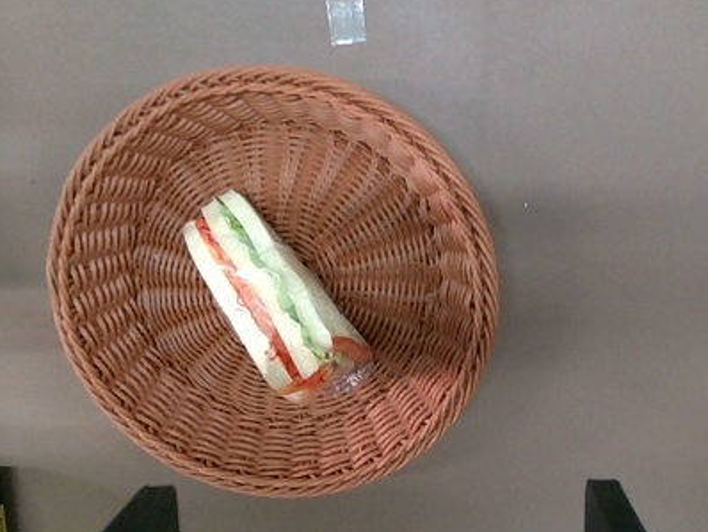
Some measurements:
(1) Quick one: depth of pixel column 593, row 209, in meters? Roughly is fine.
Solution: 0.48 meters
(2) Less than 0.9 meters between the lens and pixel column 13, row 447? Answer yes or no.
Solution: Yes
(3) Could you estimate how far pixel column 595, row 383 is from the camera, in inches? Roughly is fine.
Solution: 20 inches
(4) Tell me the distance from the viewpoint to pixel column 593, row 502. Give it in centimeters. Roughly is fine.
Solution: 13 centimeters
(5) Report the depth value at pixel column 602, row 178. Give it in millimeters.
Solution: 473 millimeters
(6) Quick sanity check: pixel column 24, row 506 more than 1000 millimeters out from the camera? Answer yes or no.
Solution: No
